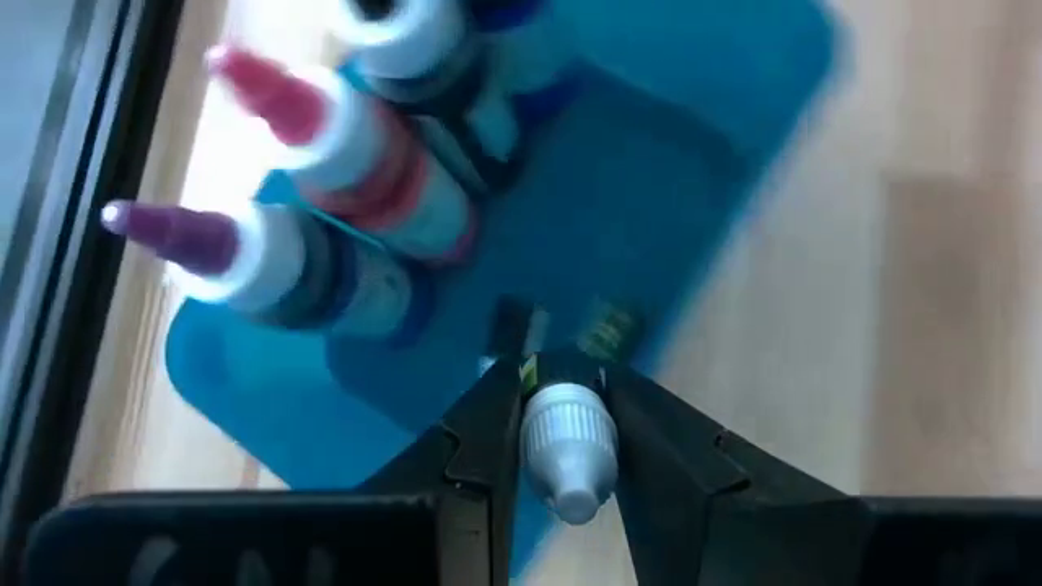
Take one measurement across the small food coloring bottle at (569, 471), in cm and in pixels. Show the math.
Actual size: about 2.3 cm
Opposite edges: (569, 383), (569, 523)
Size in pixels = 523 - 383 = 140 px
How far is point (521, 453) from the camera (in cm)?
8.4
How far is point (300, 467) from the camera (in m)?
0.163
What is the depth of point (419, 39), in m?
0.135
